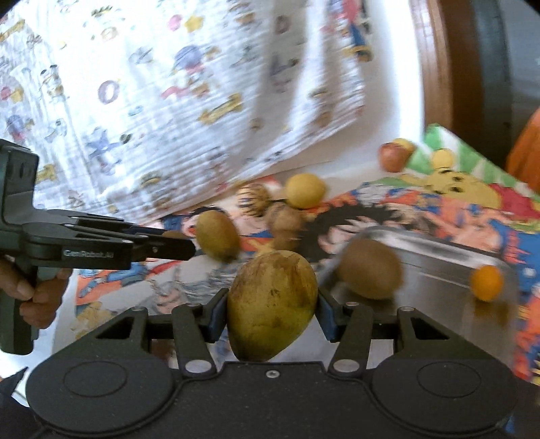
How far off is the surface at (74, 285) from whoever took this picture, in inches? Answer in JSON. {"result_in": 11.5}
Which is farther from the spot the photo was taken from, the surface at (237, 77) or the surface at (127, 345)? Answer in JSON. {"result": "surface at (237, 77)"}
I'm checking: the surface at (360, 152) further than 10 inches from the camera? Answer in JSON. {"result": true}
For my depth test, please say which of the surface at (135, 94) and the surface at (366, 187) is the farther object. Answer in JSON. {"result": "surface at (366, 187)"}
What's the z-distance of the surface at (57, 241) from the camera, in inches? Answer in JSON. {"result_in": 4.2}
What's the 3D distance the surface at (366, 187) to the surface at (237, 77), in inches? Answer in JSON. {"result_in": 11.2}
